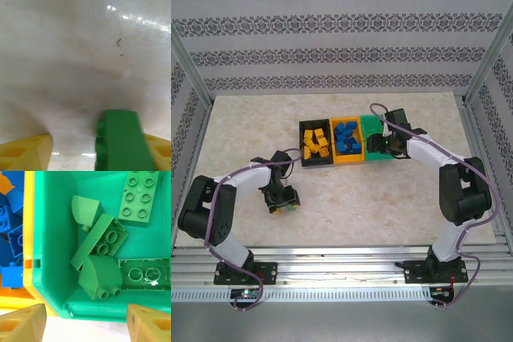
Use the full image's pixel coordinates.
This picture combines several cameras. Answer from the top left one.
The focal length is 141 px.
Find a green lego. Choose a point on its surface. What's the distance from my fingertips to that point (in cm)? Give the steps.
Where the fingertips would meet: pixel (90, 137), depth ≈ 9.4 cm
Green lego: pixel (125, 139), depth ≈ 6.3 cm
Forward = object depth - fingertip depth = 6.3 - 9.4 = -3.1 cm
Right of the fingertips ≈ 1.6 cm
Down from the fingertips ≈ -1.1 cm
Distance = √(forward² + right² + down²) = √((-3.1)² + 1.6² + (-1.1)²) = 3.7 cm
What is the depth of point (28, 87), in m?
0.068
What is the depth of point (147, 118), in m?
0.091
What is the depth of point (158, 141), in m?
0.074
